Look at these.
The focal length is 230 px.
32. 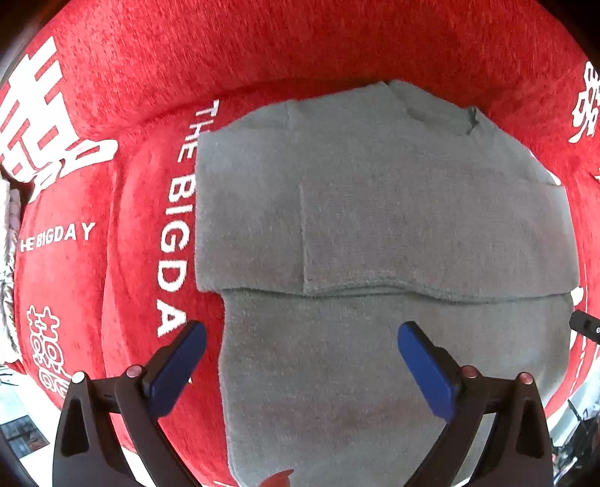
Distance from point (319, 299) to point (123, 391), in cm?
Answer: 14 centimeters
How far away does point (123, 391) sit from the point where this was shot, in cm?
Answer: 5 centimeters
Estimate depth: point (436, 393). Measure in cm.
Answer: 6 centimeters
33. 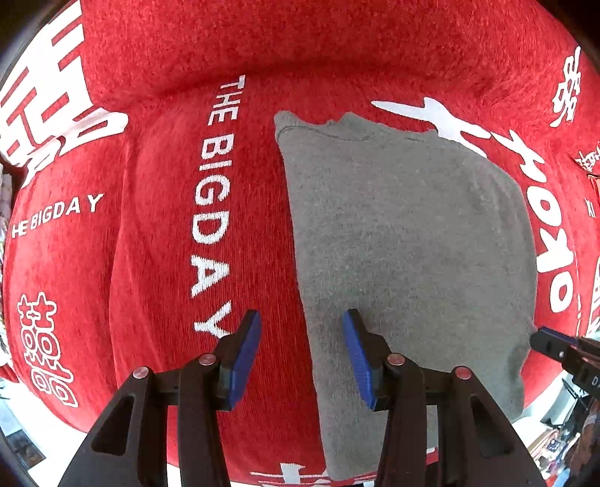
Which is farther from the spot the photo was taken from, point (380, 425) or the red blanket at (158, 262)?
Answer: The red blanket at (158, 262)
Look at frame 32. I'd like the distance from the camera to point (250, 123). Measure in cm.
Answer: 20 centimeters
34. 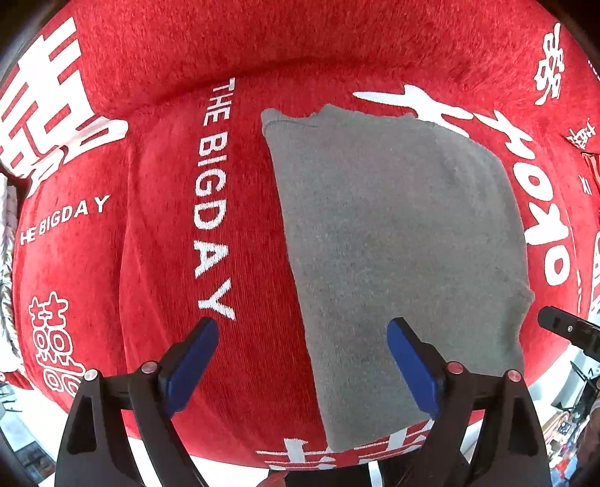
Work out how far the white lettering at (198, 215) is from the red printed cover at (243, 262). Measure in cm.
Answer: 7 centimeters
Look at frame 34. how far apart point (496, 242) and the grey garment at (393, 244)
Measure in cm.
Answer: 10 centimeters
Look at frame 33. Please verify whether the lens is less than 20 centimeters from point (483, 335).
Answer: Yep
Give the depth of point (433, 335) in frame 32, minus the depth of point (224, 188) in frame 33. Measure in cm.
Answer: -3 centimeters
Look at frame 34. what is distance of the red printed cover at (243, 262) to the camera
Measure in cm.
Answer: 18 centimeters
